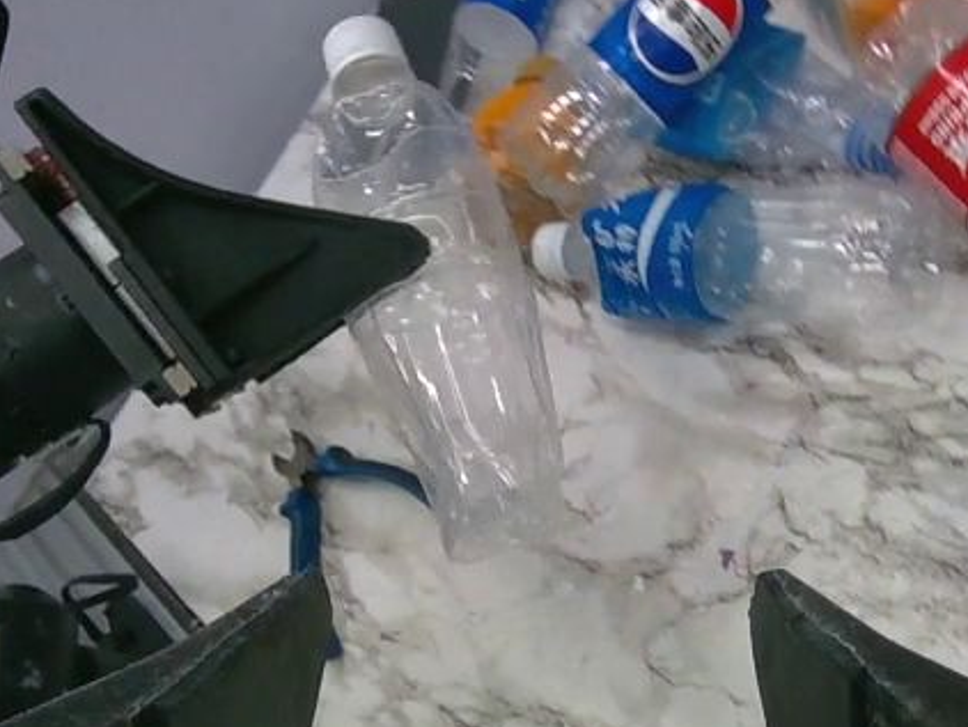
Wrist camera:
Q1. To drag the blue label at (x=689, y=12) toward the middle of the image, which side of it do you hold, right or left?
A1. left

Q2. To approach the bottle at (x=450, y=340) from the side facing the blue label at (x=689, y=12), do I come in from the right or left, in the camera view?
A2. right

